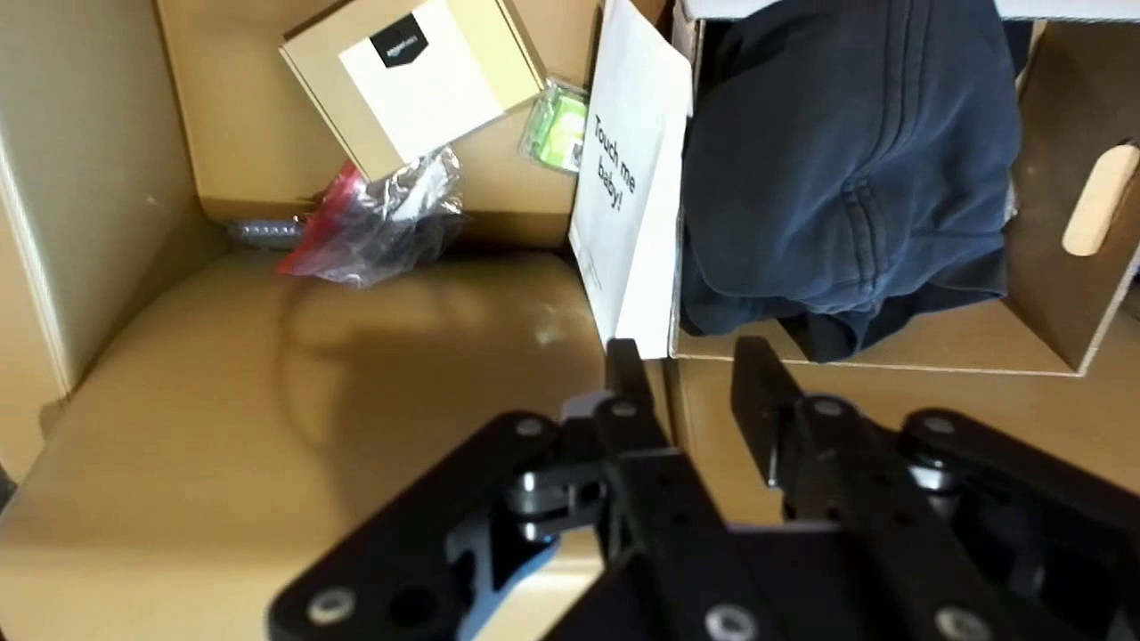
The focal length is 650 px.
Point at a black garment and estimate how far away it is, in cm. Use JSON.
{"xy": [847, 151], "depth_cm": 45.5}
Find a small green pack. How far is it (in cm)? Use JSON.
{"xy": [560, 129], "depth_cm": 74.9}
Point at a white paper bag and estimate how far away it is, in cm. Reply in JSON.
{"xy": [618, 168], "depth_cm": 63.5}
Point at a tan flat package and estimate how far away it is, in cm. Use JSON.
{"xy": [418, 79], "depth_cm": 69.9}
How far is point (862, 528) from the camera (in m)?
0.090
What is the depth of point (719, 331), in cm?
64.9
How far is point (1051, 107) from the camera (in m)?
0.665
